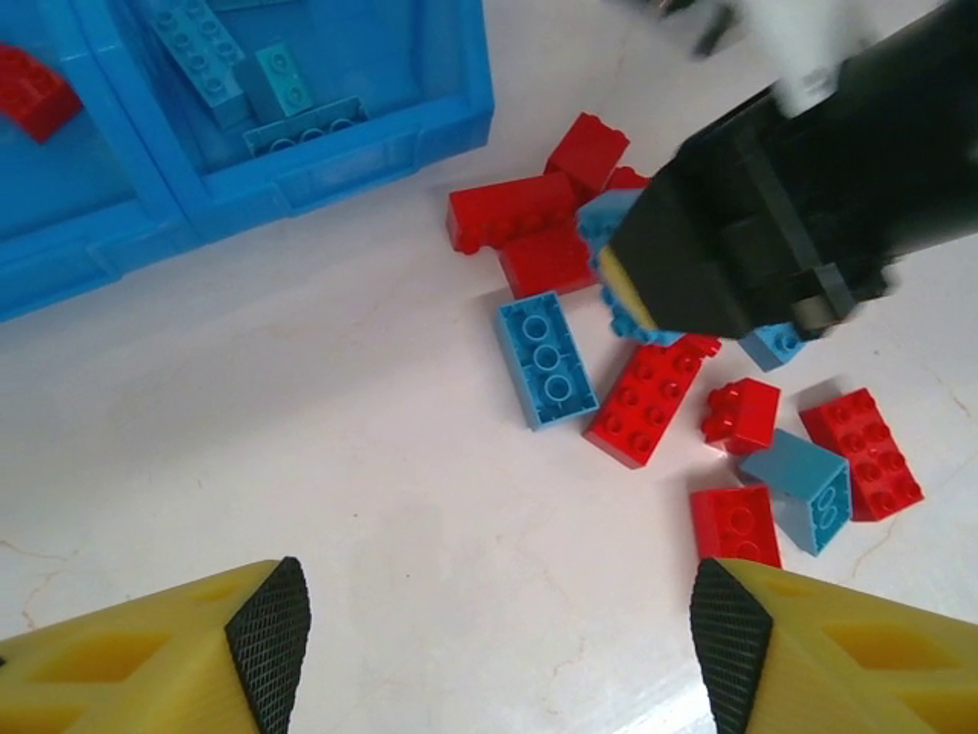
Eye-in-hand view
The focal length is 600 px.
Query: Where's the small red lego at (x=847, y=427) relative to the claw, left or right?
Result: It's right for the small red lego at (x=847, y=427).
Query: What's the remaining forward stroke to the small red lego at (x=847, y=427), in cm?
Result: 20.0 centimetres along the approach axis.
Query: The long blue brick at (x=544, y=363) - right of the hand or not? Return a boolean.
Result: True
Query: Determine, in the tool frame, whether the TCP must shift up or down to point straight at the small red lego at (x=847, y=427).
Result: For pointing at the small red lego at (x=847, y=427), the required vertical shift in the gripper frame is down.
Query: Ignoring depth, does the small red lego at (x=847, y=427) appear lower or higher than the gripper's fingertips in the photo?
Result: The small red lego at (x=847, y=427) is higher in the photo.
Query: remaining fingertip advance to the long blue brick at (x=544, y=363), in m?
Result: 0.204 metres.
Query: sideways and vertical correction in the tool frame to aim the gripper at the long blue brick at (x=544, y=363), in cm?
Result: It's 2.4 centimetres to the right and 5.8 centimetres down in the gripper's frame.
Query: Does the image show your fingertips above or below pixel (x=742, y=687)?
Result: The fingertips appear above pixel (x=742, y=687) in the image.
